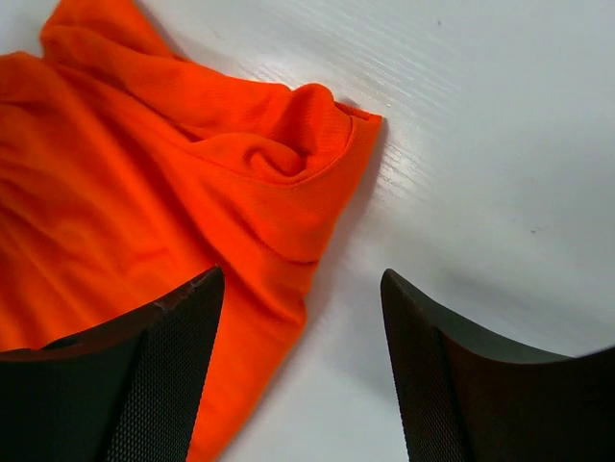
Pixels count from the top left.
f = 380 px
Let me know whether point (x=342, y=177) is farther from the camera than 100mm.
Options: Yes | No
Yes
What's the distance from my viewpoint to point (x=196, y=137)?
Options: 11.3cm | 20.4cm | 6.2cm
20.4cm
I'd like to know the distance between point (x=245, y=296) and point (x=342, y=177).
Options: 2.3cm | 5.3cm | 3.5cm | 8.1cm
8.1cm
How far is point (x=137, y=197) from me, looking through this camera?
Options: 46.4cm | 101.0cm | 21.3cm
21.3cm
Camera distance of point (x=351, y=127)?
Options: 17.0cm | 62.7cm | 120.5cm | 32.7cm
17.0cm
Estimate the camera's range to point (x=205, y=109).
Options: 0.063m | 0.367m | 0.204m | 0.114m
0.204m
